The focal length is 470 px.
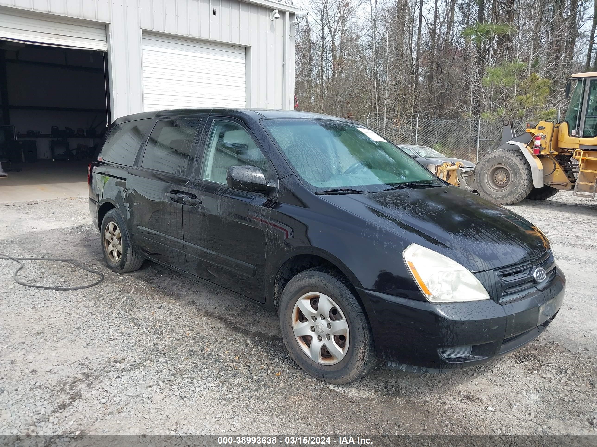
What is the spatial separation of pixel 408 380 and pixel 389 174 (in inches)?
62.4

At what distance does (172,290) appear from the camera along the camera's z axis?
4.79 metres

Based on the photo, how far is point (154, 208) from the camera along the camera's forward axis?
438 centimetres

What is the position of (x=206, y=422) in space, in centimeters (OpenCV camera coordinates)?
(-52, 113, 268)

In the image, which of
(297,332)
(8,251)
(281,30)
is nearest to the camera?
(297,332)

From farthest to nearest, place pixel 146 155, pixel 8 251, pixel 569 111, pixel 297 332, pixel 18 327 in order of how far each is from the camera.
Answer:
pixel 569 111, pixel 8 251, pixel 146 155, pixel 18 327, pixel 297 332

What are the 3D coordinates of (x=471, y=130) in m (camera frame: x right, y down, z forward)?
(7.51, -4.05, 20.56)

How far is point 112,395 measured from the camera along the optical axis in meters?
2.91

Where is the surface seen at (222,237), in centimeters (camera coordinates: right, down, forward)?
(-59, 11, 369)

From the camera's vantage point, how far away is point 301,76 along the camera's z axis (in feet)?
106

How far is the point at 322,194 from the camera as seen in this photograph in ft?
10.5

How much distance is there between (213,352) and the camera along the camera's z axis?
3.48 metres

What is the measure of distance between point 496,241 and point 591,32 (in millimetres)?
26787

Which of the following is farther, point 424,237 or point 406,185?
point 406,185

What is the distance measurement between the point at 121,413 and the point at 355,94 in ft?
94.3

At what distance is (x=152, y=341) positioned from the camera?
3.66 m

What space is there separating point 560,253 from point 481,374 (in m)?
3.94

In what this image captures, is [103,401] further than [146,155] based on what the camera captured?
No

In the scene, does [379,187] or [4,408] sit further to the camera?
[379,187]

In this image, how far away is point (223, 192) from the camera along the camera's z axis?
3.72 meters

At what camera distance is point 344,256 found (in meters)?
2.87

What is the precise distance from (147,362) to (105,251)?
2411 millimetres

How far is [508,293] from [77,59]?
2614 cm
